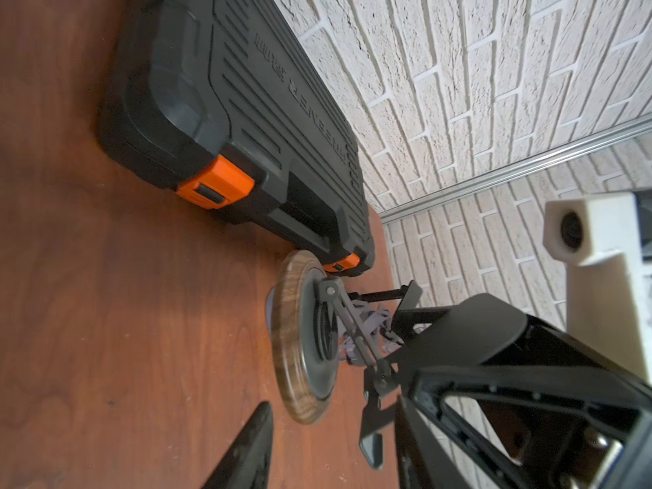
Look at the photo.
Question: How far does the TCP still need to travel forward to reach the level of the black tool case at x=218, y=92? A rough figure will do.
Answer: 16cm

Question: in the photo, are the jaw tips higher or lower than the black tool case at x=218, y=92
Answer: lower

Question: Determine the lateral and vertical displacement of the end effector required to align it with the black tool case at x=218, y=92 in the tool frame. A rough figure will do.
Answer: left by 9cm; up by 9cm

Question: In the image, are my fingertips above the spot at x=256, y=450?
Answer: yes

